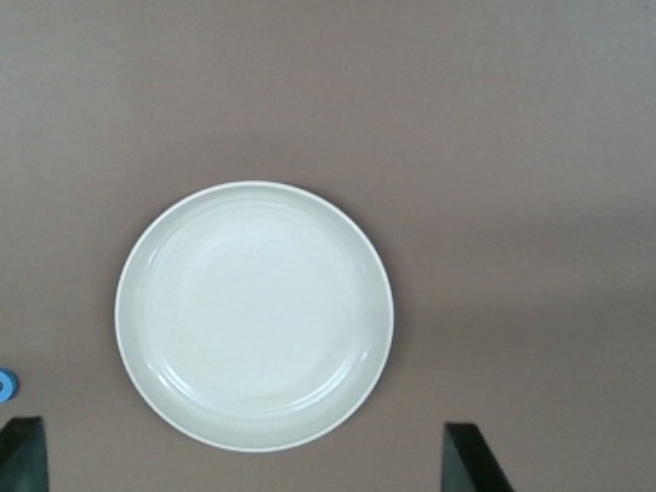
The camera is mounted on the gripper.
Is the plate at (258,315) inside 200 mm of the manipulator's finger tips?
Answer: No
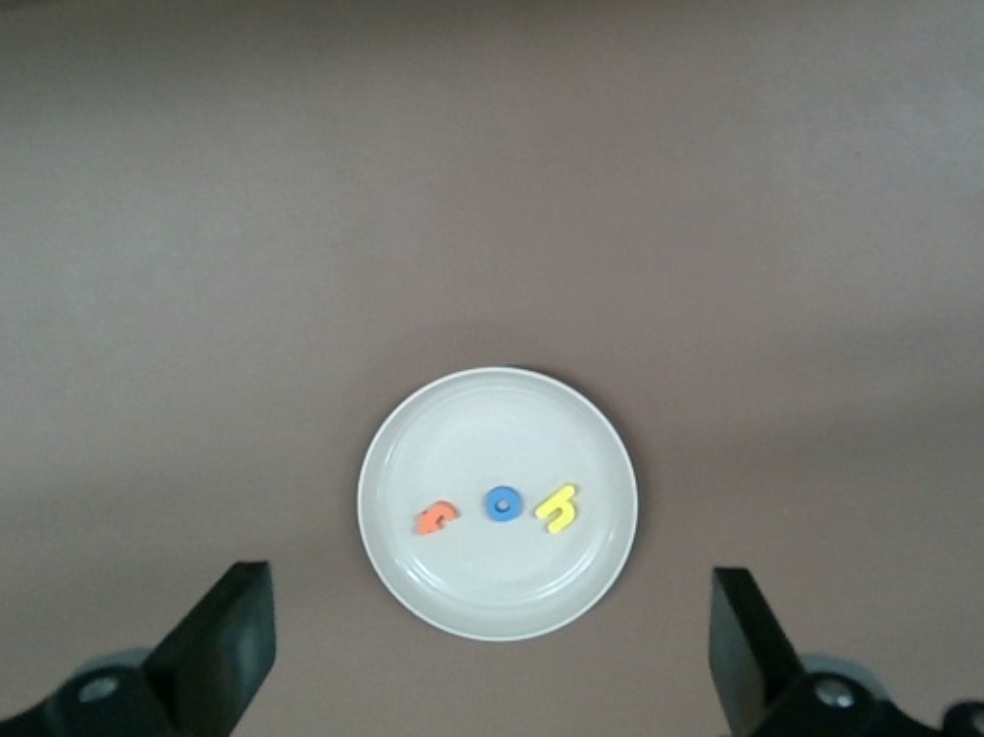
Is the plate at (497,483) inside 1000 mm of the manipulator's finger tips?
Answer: Yes
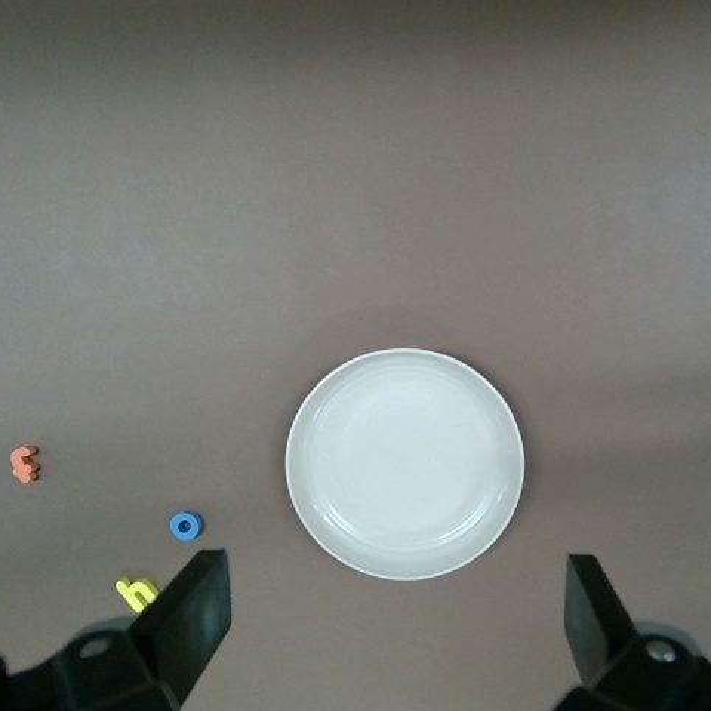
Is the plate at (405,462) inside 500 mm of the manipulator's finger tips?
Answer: Yes
